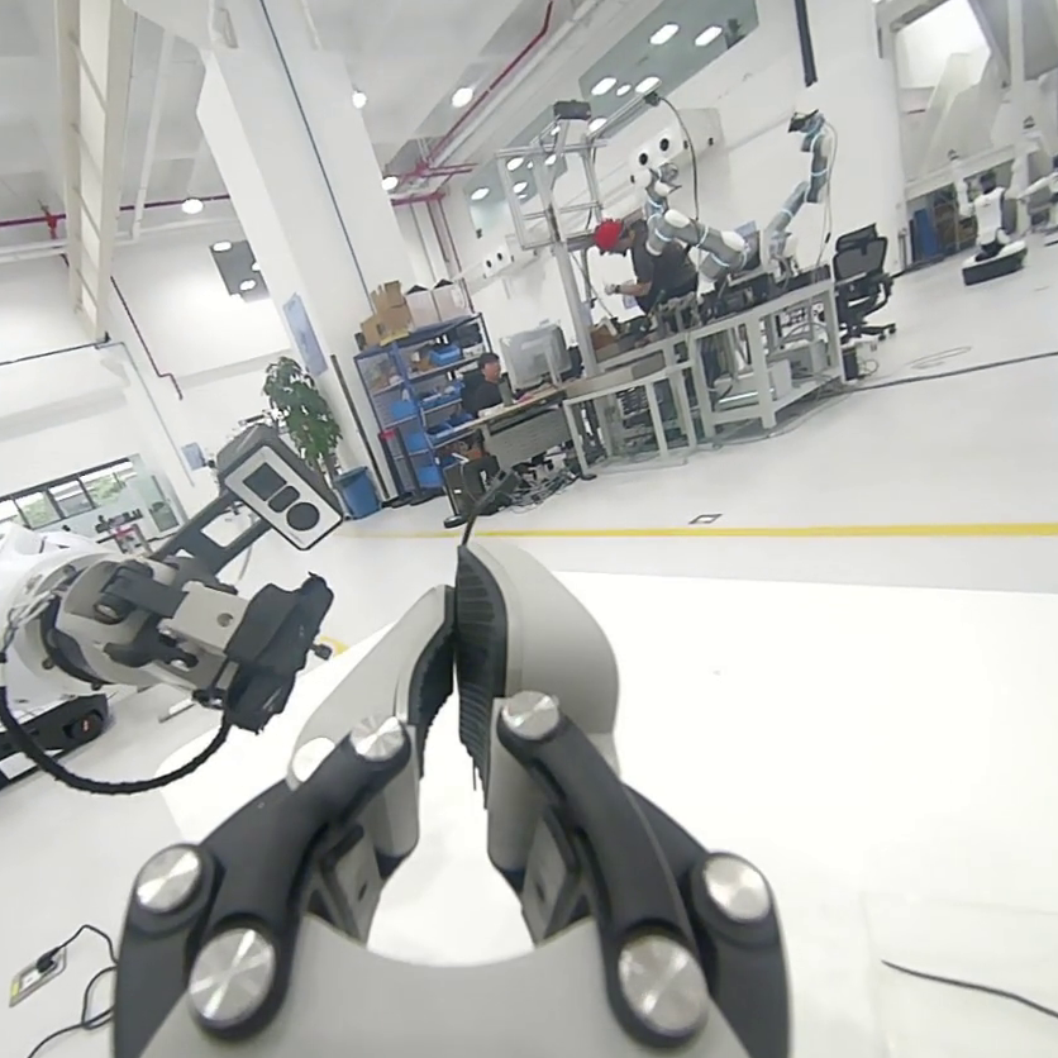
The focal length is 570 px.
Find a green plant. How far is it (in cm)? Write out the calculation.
Location: (299, 408)
Edge pixels: (271, 365), (335, 463)
Span in pixels = √((335 - 271)² + (463 - 365)²) = 117 px
True span ≈ 113.8 cm
Distance from the camera = focal length · true span / span in pixels = 570 · 113.8 / 117 = 554.4 cm
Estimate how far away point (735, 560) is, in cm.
226.8
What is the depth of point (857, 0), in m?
5.207
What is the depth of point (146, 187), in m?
6.239
